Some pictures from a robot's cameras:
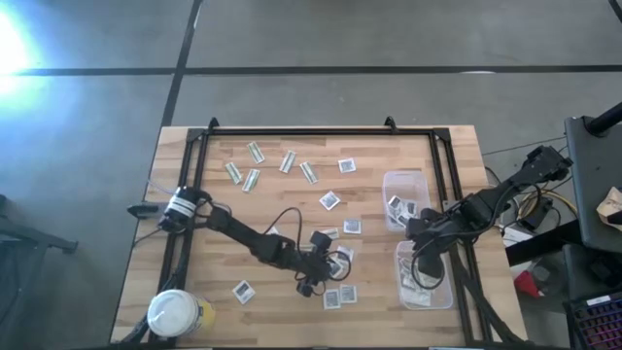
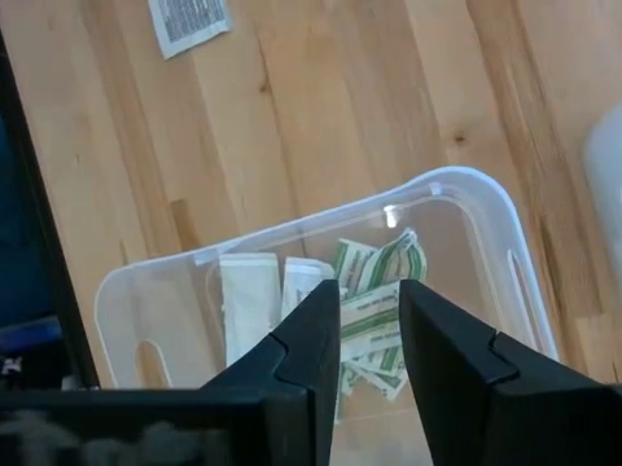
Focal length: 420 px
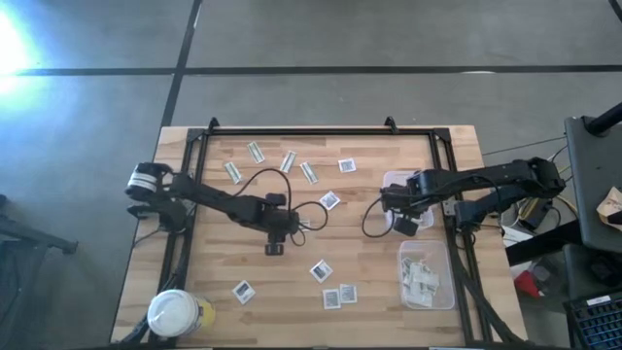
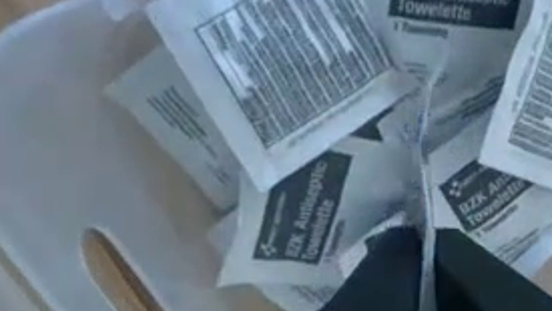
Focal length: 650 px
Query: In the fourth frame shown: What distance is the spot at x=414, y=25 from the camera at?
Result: approximately 17.4 centimetres
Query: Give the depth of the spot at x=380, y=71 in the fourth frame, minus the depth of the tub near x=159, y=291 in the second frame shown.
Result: -12.1 centimetres
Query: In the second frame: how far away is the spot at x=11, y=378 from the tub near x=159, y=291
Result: approximately 54.3 centimetres
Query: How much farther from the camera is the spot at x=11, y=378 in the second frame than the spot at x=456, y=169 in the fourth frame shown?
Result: 49.4 centimetres
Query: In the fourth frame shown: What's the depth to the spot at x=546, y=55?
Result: approximately 16.5 centimetres
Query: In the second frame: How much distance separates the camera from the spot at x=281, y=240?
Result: approximately 26.2 centimetres
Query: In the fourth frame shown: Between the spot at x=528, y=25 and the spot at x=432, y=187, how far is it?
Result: approximately 5.0 centimetres
